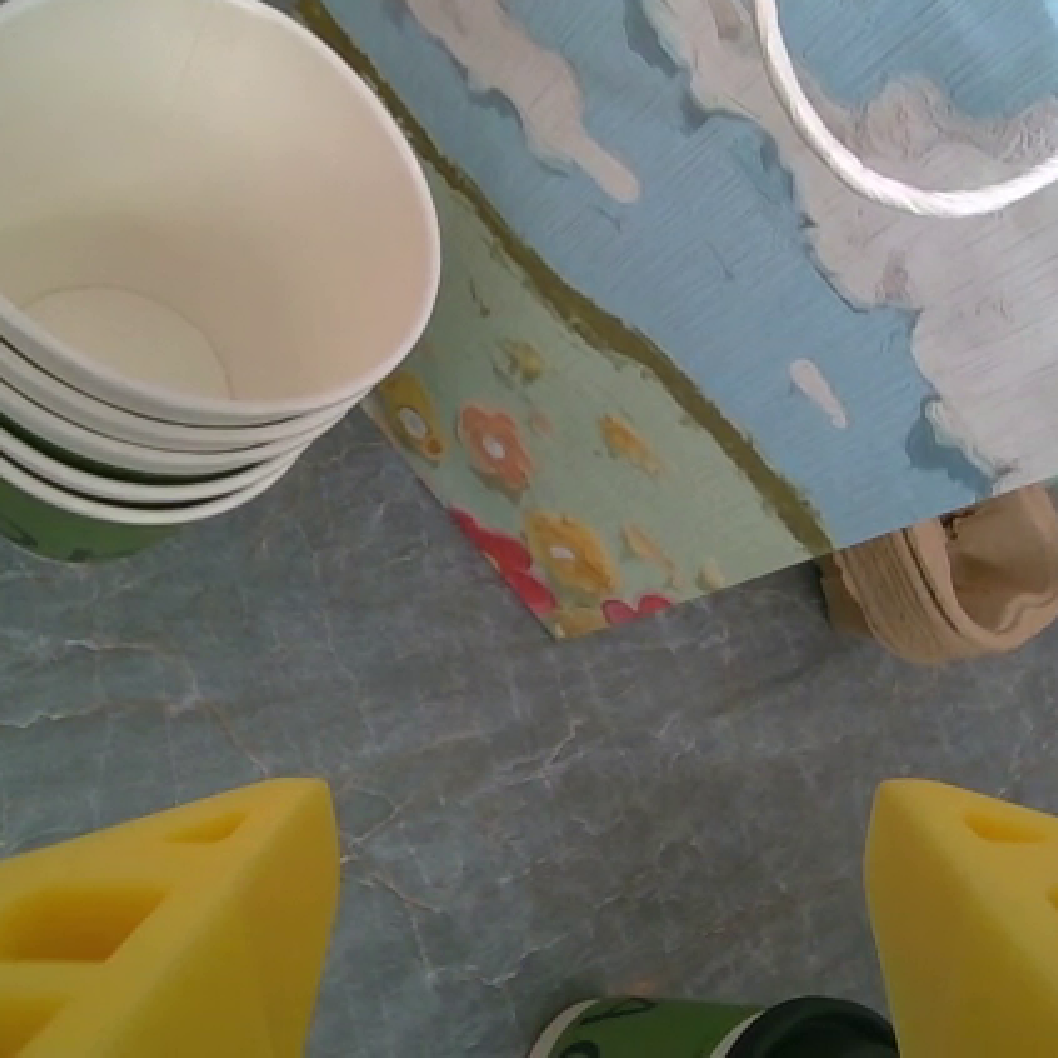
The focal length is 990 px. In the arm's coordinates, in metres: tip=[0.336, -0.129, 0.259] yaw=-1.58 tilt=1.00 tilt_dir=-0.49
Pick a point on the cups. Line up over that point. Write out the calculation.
Cups: at (151, 233)
Where the gripper would land: (119, 850)
Gap right in the picture ≈ -0.032 m, ignoring height (the point only appears right of the landing spot because of the viewpoint)
Gap up in the picture ≈ 0.141 m
Picture right, in the arm's axes = (cos(yaw), sin(yaw)) = (cos(-1.58), sin(-1.58)) = (-0.009, -1.000)
Picture up, in the arm's axes = (-sin(yaw), cos(yaw)) = (1.000, -0.009)
Move = gap right × picture right + gap up × picture up = -0.032 × (-0.009, -1.000) + 0.141 × (1.000, -0.009) = (0.141, 0.031) m
Target = tip + move = (0.336, -0.129) + (0.141, 0.031) = (0.477, -0.098) m
Distance to move = √(0.141² + 0.031²) = 0.144 m
Lined up before the move (within 0.02 m)? 0.144 ≥ 0.02, so no
